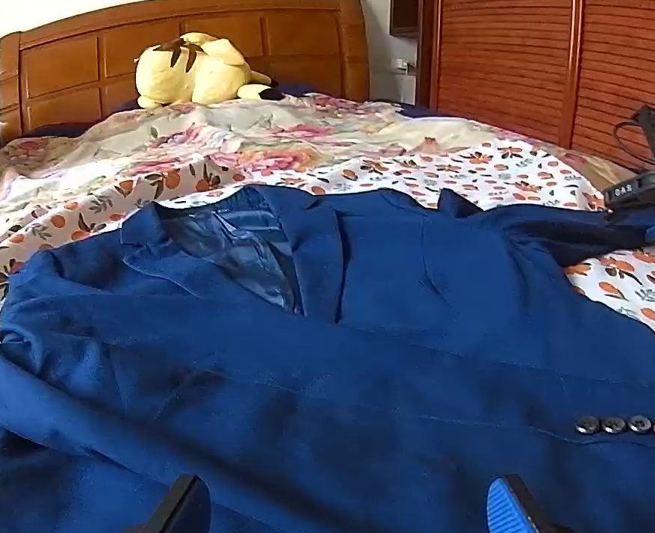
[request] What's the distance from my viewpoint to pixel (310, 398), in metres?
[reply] I'd estimate 0.216 m.
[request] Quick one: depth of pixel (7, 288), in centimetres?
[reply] Close to 36.6 cm.
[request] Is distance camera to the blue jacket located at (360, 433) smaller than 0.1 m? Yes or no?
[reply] no
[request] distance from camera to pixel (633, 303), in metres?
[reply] Around 0.332 m.
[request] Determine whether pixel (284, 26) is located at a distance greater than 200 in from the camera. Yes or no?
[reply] no
